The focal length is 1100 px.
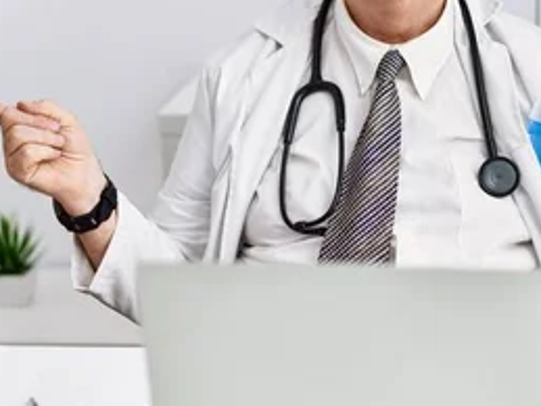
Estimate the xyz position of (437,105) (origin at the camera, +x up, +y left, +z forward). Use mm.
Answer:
(139, -239, 1561)

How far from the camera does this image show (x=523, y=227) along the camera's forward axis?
1508 mm

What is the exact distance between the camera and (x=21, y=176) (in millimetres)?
1239

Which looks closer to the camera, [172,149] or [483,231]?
[483,231]

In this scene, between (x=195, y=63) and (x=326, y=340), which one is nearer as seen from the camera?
(x=326, y=340)

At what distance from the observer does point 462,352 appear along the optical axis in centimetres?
82

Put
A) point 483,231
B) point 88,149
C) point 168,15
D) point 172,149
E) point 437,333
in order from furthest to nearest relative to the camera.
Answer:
point 168,15
point 172,149
point 483,231
point 88,149
point 437,333

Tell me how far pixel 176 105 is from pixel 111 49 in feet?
1.52

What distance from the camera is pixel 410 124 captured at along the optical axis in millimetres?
1545

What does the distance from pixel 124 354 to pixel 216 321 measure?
40 centimetres

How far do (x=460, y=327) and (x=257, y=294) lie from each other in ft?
0.49

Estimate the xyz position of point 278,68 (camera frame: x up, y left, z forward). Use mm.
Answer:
(197, -12, 1613)

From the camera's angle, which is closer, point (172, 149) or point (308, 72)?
point (308, 72)

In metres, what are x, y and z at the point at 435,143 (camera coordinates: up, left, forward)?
(0.08, -0.23, 1.54)

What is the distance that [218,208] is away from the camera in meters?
1.57

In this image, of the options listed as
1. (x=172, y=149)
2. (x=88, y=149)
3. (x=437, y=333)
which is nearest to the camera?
(x=437, y=333)

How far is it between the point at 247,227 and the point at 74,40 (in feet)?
3.68

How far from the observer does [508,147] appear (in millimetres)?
1531

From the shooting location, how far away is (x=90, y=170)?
4.23ft

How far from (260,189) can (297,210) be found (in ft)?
0.20

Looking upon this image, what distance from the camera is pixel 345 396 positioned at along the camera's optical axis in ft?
2.75

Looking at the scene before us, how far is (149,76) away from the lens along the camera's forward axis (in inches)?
100.0

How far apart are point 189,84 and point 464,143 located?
3.32 ft
